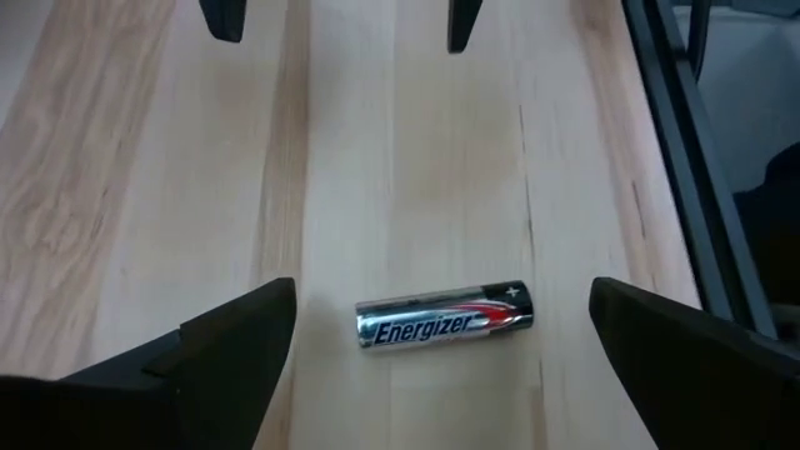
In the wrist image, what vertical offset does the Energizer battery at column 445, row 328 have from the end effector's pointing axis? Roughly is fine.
down by 10 mm

